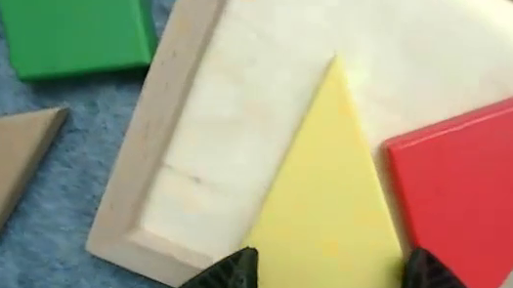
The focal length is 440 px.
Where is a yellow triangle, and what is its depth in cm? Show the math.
Location: (329, 226)
Opposite edges: (253, 245), (386, 202)
Span in pixels = sqrt((386 - 253)^2 + (245 - 202)^2) = 140 px
Actual span ≈ 3.9 cm
Distance = focal length * actual span / span in pixels = 440 * 3.9 / 140 = 12.3 cm
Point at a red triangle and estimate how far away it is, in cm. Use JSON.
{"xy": [491, 197], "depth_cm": 11.5}
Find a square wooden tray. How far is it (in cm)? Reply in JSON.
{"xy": [163, 100], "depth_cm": 11.0}
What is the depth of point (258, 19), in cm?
10.9
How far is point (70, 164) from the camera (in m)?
0.125
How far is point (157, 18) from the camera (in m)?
0.113
